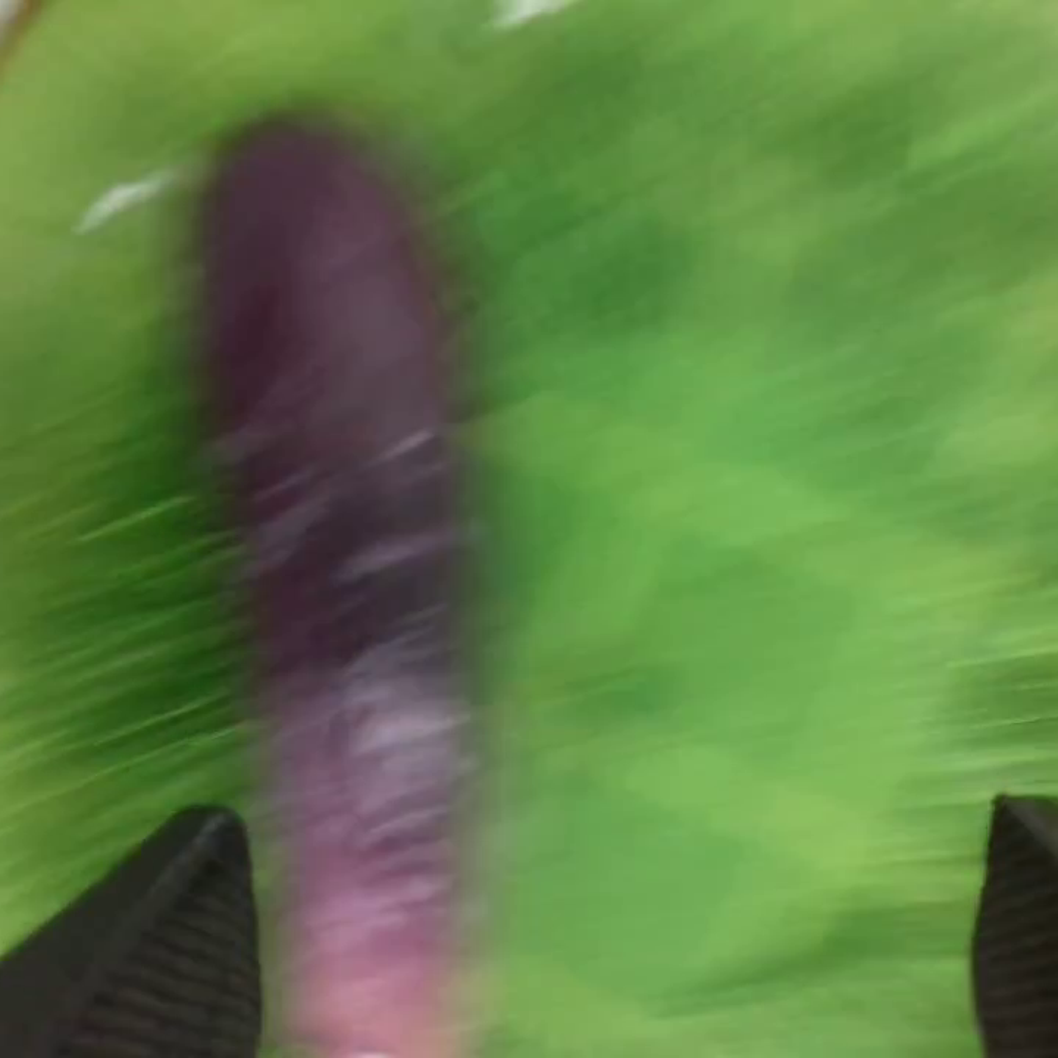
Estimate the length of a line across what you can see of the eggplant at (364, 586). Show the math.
Actual span ≈ 2.8 cm
Opposite edges: (245, 594), (465, 581)
Apparent span = sqrt((465 - 245)^2 + (594 - 581)^2) = 220 px
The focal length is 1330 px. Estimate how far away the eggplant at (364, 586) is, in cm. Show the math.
Distance from the camera = focal length * actual span / apparent span = 1330 * 2.8 / 220 = 16.9 cm
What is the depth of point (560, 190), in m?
0.190
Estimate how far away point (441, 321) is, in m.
0.175
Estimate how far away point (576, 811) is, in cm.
20.7
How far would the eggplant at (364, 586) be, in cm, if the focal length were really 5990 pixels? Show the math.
Distance from the camera = focal length * actual span / apparent span = 5990 * 2.8 / 220 = 76.2 cm
